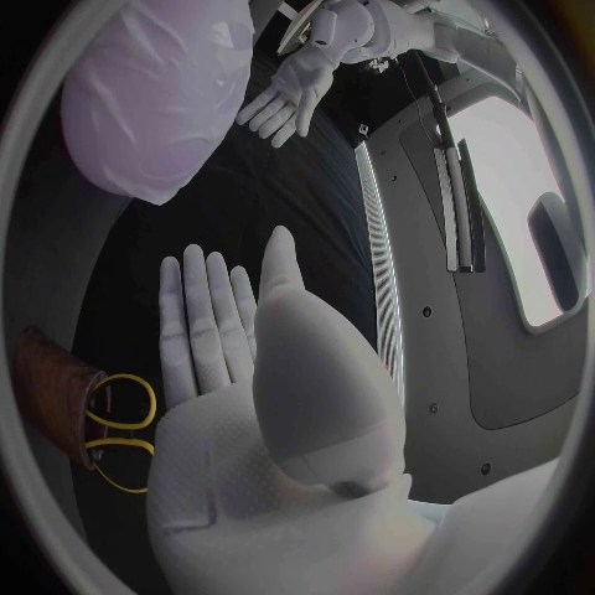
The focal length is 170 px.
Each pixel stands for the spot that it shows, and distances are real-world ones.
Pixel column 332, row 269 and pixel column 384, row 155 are 1.86 metres apart.
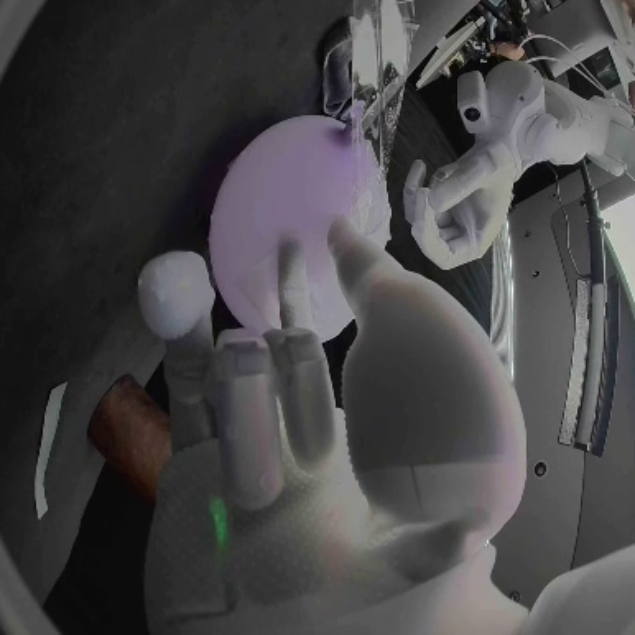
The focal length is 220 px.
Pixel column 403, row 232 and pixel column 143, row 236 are 1.24 metres apart.
